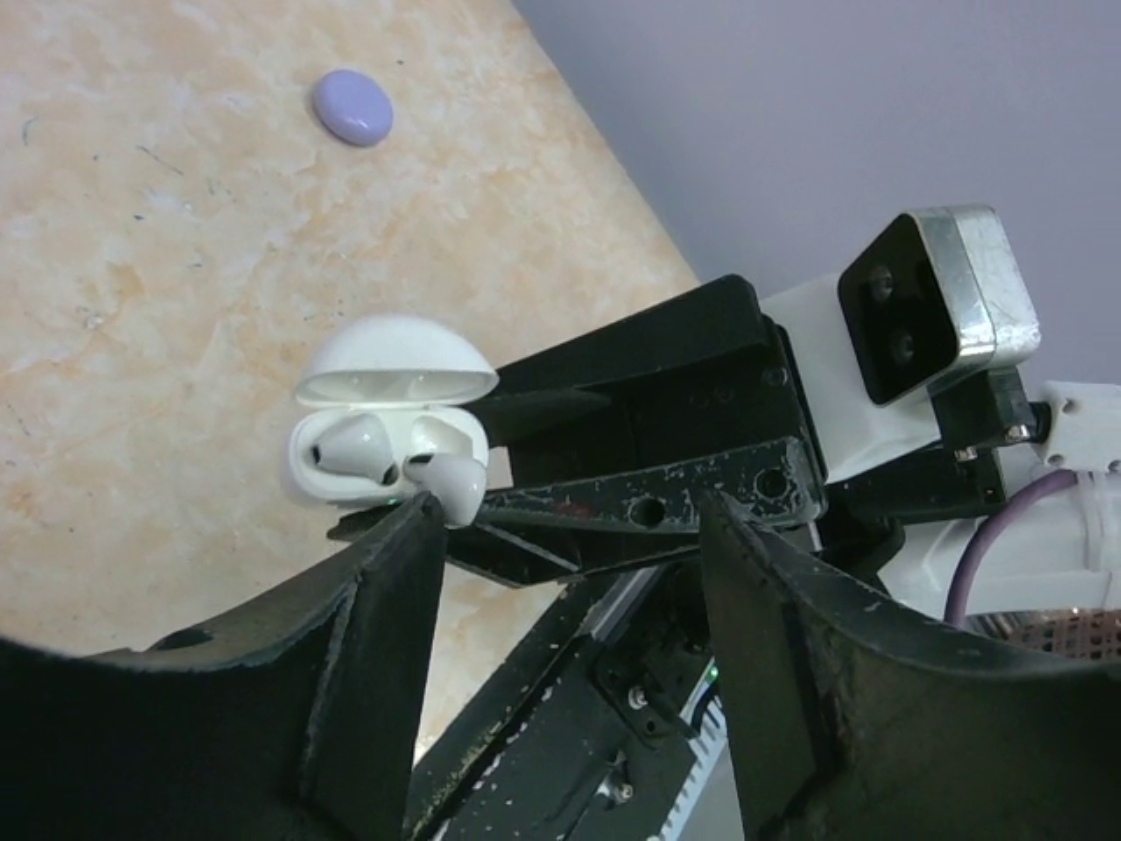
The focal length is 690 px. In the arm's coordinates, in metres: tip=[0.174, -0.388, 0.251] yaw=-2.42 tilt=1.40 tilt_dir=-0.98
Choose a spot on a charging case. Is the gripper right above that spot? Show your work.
Charging case: at (403, 368)
Spot straight below the gripper: (277, 650)
Gap right in the image ≈ -0.039 m (measured in the arm's xy plane; from this camera angle, the point appears right of the landing spot)
Gap up in the image ≈ 0.027 m
Image right, in the arm's axes = (cos(yaw), sin(yaw)) = (cos(-2.42), sin(-2.42)) = (-0.751, -0.661)
Image up, in the arm's axes = (-sin(yaw), cos(yaw)) = (0.661, -0.751)
Move = gap right × image right + gap up × image up = -0.039 × (-0.751, -0.661) + 0.027 × (0.661, -0.751) = (0.047, 0.006) m
Goal = tip + move = (0.174, -0.388) + (0.047, 0.006) = (0.221, -0.382) m
Length of the move = √(0.047² + 0.006²) = 0.047 m
Lined up (within 0.02 m)? 0.047 ≥ 0.02, so no
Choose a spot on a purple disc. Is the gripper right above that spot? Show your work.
Purple disc: at (352, 104)
Spot straight below the gripper: (277, 650)
Gap right in the image ≈ -0.028 m (measured in the arm's xy plane; from this camera angle, the point appears right of the landing spot)
Gap up in the image ≈ 0.326 m
Image right, in the arm's axes = (cos(yaw), sin(yaw)) = (cos(-2.42), sin(-2.42)) = (-0.751, -0.661)
Image up, in the arm's axes = (-sin(yaw), cos(yaw)) = (0.661, -0.751)
Move = gap right × image right + gap up × image up = -0.028 × (-0.751, -0.661) + 0.326 × (0.661, -0.751) = (0.237, -0.226) m
Goal = tip + move = (0.174, -0.388) + (0.237, -0.226) = (0.411, -0.614) m
Length of the move = √(0.237² + (-0.226)²) = 0.327 m
Lined up (within 0.02 m)? 0.327 ≥ 0.02, so no
